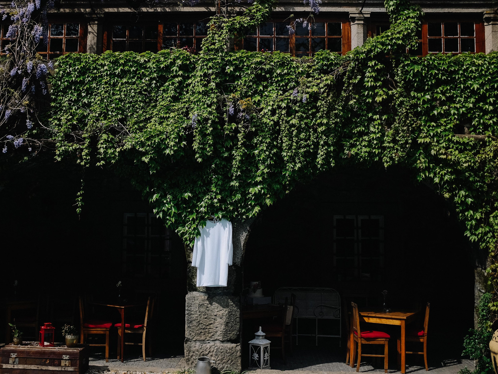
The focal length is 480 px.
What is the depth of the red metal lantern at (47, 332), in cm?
611.7
